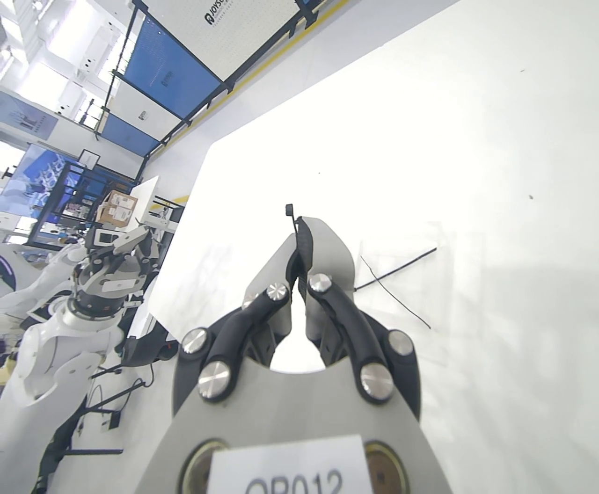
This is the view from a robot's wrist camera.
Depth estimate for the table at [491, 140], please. 20.8 cm
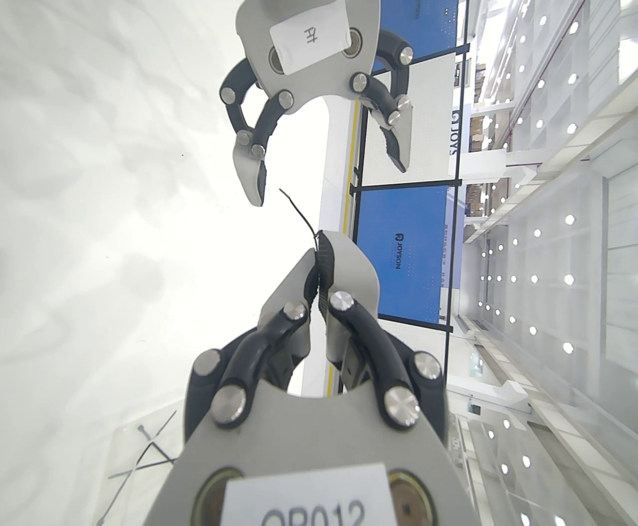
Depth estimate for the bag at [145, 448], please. 25.9 cm
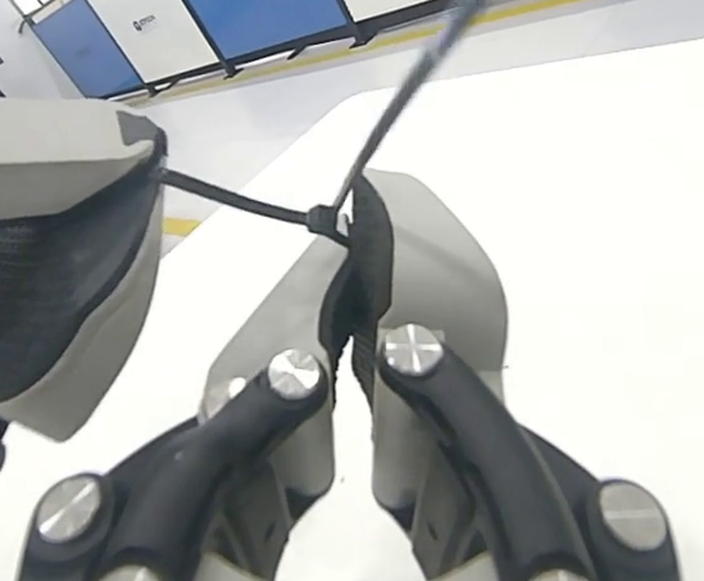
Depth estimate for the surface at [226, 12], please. 363.0 cm
